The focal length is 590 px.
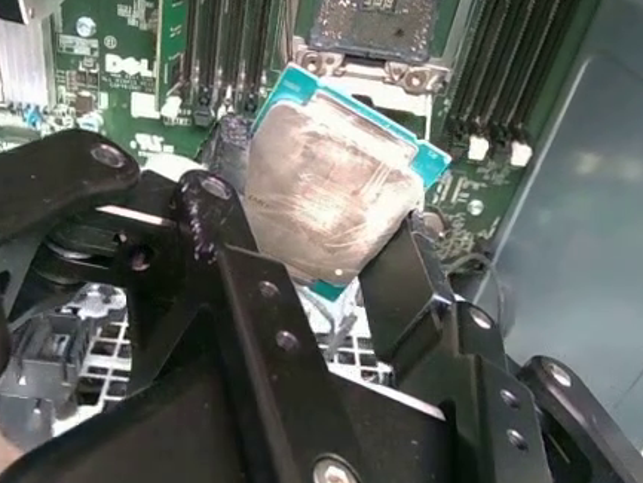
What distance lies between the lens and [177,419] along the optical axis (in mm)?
67

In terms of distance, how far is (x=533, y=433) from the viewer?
9.2 cm

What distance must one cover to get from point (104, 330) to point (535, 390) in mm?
276

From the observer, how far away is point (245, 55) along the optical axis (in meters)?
0.253

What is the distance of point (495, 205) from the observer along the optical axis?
0.310m

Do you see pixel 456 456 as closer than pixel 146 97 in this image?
Yes

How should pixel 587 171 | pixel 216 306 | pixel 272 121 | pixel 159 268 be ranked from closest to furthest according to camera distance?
pixel 216 306, pixel 159 268, pixel 272 121, pixel 587 171

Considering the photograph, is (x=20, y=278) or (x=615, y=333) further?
(x=615, y=333)

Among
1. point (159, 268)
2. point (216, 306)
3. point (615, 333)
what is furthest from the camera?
point (615, 333)

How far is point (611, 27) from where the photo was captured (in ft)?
0.796

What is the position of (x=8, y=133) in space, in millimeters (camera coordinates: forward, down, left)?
(269, -52, 150)

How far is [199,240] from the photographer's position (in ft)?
0.315

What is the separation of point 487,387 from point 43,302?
0.073m

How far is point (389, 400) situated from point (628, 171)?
17.6cm

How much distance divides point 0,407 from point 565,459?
26.0 cm

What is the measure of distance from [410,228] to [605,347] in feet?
0.403

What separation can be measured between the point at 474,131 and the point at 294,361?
22.0cm

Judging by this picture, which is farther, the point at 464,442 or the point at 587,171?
the point at 587,171

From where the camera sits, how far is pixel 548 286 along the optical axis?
10.61 inches

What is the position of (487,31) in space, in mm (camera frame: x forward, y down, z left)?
(252, -89, -70)

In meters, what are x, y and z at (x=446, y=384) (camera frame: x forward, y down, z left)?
(0.106, 0.025, -0.022)

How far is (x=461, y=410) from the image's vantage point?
0.095 metres

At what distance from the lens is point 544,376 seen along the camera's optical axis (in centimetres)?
11.3
